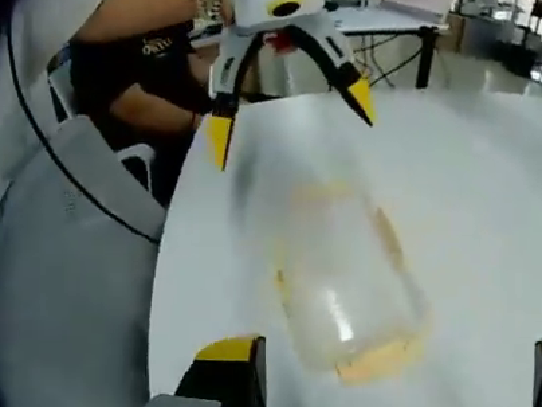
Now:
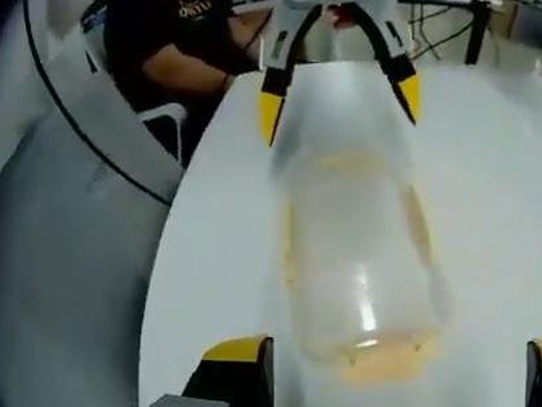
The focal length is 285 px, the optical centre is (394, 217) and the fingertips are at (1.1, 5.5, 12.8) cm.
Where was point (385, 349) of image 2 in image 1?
[375, 350]
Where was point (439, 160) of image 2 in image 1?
[400, 181]
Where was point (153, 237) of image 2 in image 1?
[147, 274]
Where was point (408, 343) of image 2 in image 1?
[395, 343]
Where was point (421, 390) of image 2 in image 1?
[413, 382]
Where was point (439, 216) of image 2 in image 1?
[406, 231]
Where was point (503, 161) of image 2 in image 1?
[460, 176]
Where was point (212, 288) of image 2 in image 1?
[211, 315]
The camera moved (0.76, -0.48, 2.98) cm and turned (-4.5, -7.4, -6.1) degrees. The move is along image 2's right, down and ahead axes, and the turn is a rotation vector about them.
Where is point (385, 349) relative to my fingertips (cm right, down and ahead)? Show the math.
Same point in image 1: (375, 350)
Lens distortion: large, but it has little effect on this depth
With the camera's turn undone = (375, 350) rotated by (4.5, 7.4, 6.1) degrees = (399, 323)
Disparity in y = 323 - 349 = -26 px
Pixels from centre = 323 - 217 = 106 px
Depth = (focal length × move down - pixels from centre × move ahead) / disparity = (285 × (-0.48) - 106 × 2.98) / (-26) = (-136.8 - 315.88) / (-26) = -452.68 / (-26) = 17.4 cm
Right of the camera ≈ -0.6 cm
Down from the camera ≈ 8.7 cm
Offset = (right, down, depth) - fingertips = (-0.6, 8.7, 17.4) - (1.1, 5.5, 12.8) = (-1.7, 3.2, 4.6) cm
Would the fingertips close on that exact spot? no
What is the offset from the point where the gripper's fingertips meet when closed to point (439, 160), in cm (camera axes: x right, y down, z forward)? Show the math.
Same point in image 1: (400, 181)
Lens distortion: small
With the camera's turn undone = (400, 181) rotated by (4.5, 7.4, 6.1) degrees = (443, 160)
Disparity in x = 443 - 439 = 4 px, too small to triangulate
Depth ≈ 29.7 cm
Right of the camera ≈ 4.8 cm
Down from the camera ≈ -6.1 cm
Offset = (right, down, depth) - fingertips = (4.8, -6.1, 29.7) - (1.1, 5.5, 12.8) = (3.7, -11.6, 16.9) cm
Would the fingertips close on that exact spot? no
